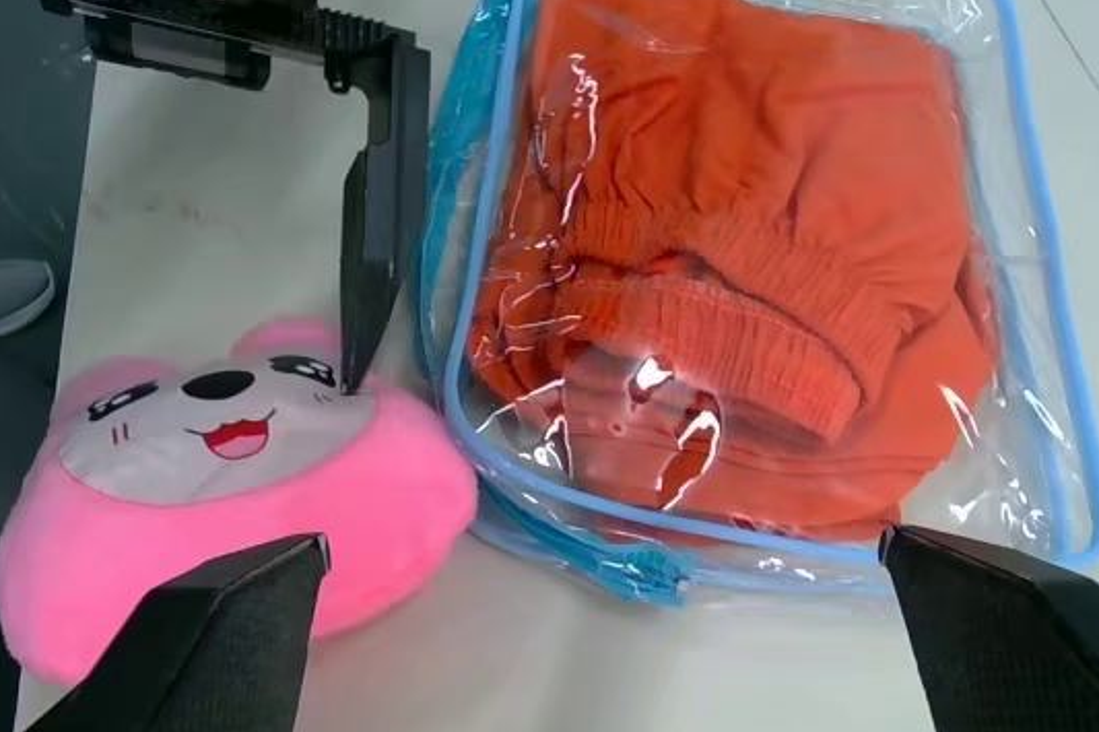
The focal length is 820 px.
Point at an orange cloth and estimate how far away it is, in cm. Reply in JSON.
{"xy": [737, 300], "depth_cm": 22.9}
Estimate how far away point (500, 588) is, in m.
0.21
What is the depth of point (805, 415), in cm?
22.5
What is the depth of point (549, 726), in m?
0.20
